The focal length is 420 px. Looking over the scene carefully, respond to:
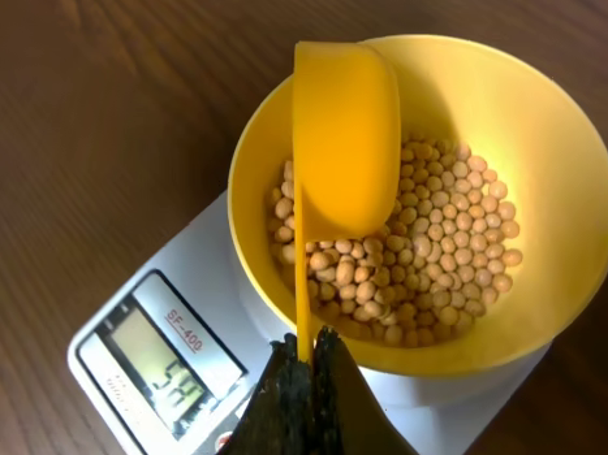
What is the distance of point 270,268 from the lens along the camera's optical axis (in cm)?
14.3

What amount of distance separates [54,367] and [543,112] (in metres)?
0.244

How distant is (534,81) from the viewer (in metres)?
0.139

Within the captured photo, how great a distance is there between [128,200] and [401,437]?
22.2 cm

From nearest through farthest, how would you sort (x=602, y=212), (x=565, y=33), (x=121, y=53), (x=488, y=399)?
(x=602, y=212) → (x=488, y=399) → (x=565, y=33) → (x=121, y=53)

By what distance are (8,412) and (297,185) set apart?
19.7 cm

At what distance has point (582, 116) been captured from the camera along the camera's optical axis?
13.1cm

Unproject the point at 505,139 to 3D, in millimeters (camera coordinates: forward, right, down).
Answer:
(159, 76, -33)

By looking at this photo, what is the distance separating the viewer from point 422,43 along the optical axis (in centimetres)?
15.2

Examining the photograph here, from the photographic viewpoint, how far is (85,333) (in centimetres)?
19.8

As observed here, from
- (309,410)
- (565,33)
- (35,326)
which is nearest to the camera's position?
(309,410)

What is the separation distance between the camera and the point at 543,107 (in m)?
0.141

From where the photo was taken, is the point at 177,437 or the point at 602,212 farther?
the point at 177,437

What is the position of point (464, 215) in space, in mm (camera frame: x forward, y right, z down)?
(165, 62, -5)

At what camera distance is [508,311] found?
5.84 inches

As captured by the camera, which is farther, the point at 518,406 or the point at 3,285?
the point at 3,285

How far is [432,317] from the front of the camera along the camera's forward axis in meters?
0.156

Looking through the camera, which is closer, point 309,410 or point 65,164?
point 309,410

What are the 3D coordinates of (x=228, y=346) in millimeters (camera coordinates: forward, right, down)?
(183, -33, 52)

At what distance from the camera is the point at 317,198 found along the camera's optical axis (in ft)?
0.389

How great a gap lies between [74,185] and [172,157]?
0.062 metres

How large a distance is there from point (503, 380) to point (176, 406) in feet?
0.439

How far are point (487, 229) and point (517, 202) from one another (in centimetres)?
1.6
